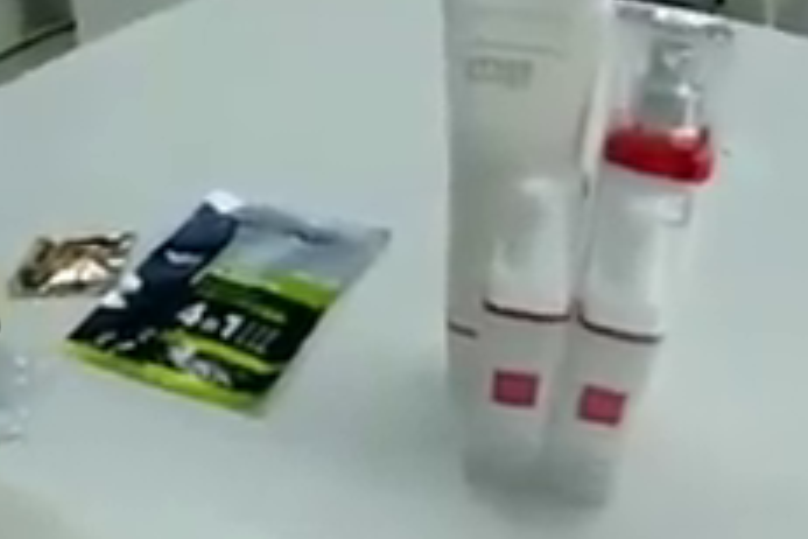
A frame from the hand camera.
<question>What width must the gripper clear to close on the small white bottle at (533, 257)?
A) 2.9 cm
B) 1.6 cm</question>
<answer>A</answer>
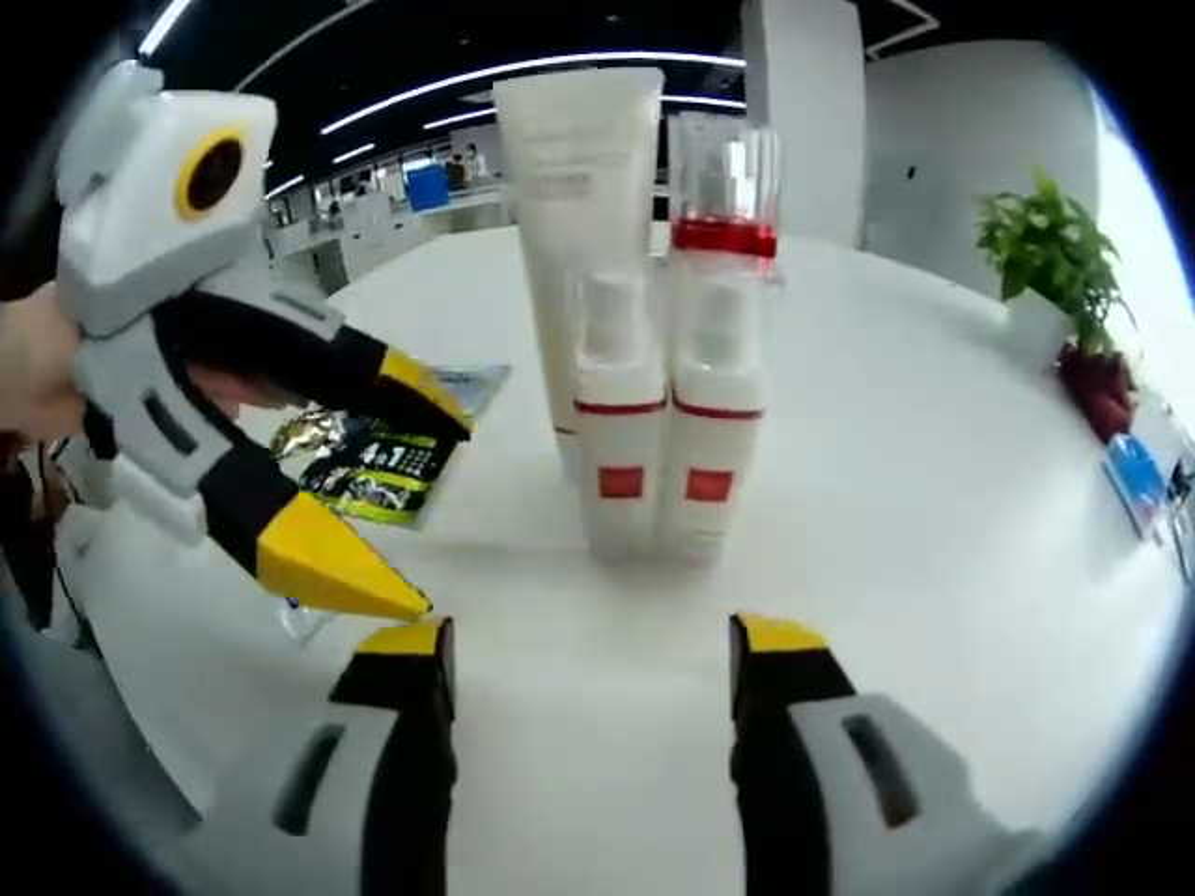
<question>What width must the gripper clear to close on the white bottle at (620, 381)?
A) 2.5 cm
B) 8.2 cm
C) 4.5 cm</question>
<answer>A</answer>
